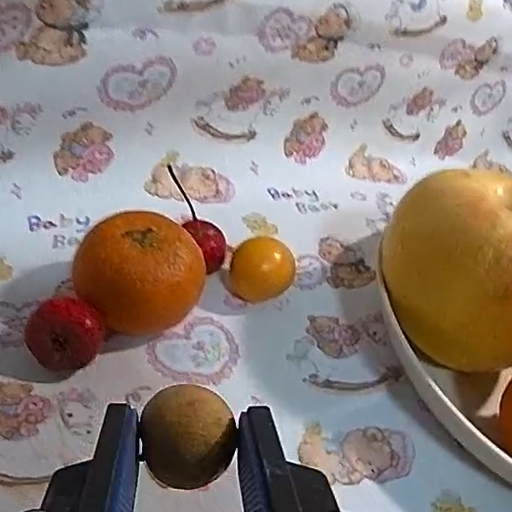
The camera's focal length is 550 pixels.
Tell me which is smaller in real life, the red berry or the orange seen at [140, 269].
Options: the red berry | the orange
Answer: the red berry
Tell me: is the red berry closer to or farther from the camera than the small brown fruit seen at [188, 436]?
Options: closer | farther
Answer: farther
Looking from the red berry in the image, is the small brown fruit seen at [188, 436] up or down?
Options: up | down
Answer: down
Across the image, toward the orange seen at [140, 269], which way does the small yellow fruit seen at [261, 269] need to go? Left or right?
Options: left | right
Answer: left
